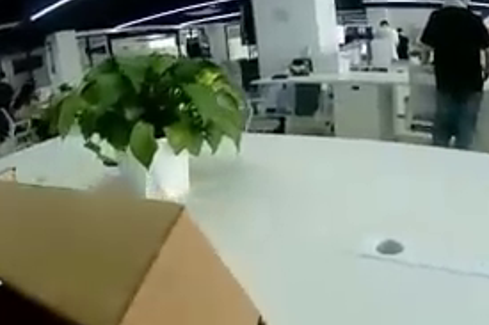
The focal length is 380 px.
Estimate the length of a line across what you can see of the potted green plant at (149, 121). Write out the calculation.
Physical span: about 28.0 cm
Edges: (107, 162), (212, 63)
Span in pixels = sqrt((212 - 107)^2 + (162 - 63)^2) = 144 px
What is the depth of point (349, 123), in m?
2.967
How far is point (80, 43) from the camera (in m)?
5.432
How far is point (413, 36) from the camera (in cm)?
500.2
